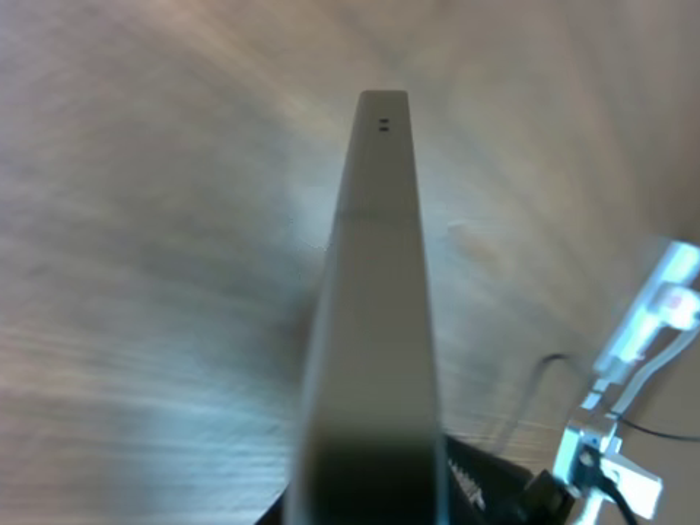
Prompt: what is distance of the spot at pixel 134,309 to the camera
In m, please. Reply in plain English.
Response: From the lens, the spot at pixel 134,309 is about 0.206 m away.

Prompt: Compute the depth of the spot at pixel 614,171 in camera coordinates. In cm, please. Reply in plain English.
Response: Along the camera's viewing axis, the spot at pixel 614,171 is 39.9 cm out.

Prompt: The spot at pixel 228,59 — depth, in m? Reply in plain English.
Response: The distance between the lens and the spot at pixel 228,59 is 0.184 m.

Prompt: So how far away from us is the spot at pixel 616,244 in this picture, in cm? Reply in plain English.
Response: The spot at pixel 616,244 is at a depth of 46.7 cm.

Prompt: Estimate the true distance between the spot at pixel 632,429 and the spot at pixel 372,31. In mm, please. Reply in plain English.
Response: The distance from the spot at pixel 632,429 to the spot at pixel 372,31 is 971 mm.

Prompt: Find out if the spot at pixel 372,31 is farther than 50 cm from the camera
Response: no

